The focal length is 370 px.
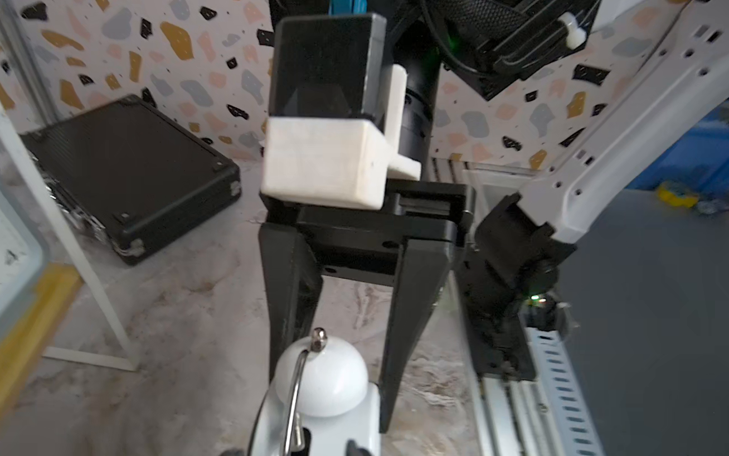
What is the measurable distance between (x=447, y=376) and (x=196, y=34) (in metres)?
0.596

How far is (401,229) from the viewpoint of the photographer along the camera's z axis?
169mm

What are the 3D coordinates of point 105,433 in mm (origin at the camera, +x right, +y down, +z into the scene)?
(-257, 191, 320)

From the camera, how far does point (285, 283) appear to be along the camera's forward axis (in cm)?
16.9

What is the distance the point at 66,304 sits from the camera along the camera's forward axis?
9.64 inches

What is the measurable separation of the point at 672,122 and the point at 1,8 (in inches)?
33.44

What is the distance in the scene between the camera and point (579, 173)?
403 millimetres

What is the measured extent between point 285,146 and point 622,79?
73.4 centimetres

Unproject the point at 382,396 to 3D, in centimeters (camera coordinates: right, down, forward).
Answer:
(0.6, 6.8, 16.1)

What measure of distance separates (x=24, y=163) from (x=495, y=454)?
0.468m

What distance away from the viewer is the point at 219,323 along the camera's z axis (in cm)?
43.0

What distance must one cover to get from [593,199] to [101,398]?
20.83 inches

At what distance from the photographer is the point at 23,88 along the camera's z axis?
577 millimetres

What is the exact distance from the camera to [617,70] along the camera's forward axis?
26.41 inches

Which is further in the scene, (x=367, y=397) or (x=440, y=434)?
(x=440, y=434)

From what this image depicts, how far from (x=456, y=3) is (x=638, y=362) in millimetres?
499

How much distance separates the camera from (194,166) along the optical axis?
525mm

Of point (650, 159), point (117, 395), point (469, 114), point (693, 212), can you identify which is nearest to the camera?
point (117, 395)

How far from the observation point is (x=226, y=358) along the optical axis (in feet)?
1.321

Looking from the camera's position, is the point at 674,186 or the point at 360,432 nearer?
the point at 360,432

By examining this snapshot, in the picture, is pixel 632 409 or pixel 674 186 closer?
pixel 632 409

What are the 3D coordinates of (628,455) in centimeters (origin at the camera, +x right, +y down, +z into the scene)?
(27.0, 22.3, 42.9)

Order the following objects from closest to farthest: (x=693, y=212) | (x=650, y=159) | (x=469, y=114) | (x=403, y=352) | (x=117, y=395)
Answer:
(x=403, y=352) → (x=117, y=395) → (x=650, y=159) → (x=469, y=114) → (x=693, y=212)
